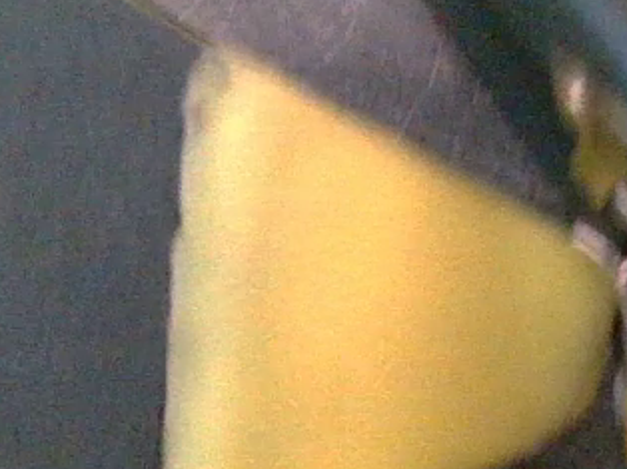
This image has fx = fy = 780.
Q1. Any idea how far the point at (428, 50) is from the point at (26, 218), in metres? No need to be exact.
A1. 0.10 metres

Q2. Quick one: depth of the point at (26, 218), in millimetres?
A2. I'd say 46 millimetres.

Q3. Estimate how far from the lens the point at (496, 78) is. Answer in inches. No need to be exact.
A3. It's roughly 5 inches from the lens.

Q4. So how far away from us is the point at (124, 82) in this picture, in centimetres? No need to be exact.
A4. Close to 5 centimetres.

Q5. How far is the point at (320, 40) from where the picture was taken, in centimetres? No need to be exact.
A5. Approximately 14 centimetres.

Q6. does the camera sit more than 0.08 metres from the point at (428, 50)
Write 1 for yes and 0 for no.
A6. 1

